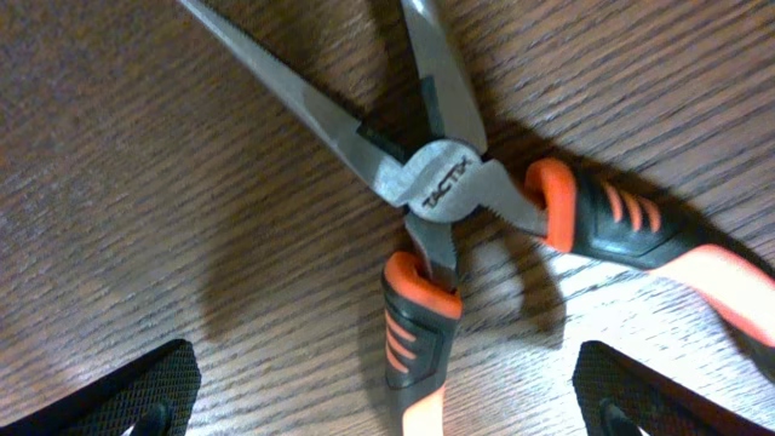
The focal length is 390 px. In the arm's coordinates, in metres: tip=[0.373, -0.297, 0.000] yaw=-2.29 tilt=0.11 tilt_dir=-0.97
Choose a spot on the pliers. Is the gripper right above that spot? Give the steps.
Pliers: pixel (596, 222)
Where the gripper would land: (383, 360)
Offset right in the picture: about 0.040 m
Offset up in the picture: about 0.039 m
Picture right, in the arm's axes = (cos(yaw), sin(yaw)) = (cos(-2.29), sin(-2.29)) = (-0.659, -0.752)
Picture up, in the arm's axes = (-sin(yaw), cos(yaw)) = (0.752, -0.659)
Move = offset right * picture right + offset up * picture up = 0.040 * (-0.659, -0.752) + 0.039 * (0.752, -0.659) = (0.003, -0.056) m
Target = tip + move = (0.373, -0.297) + (0.003, -0.056) = (0.376, -0.353) m
Distance to move = sqrt(0.003^2 + (-0.056)^2) = 0.056 m
Lined up (within 0.02 m)? 0.056 >= 0.02, so no
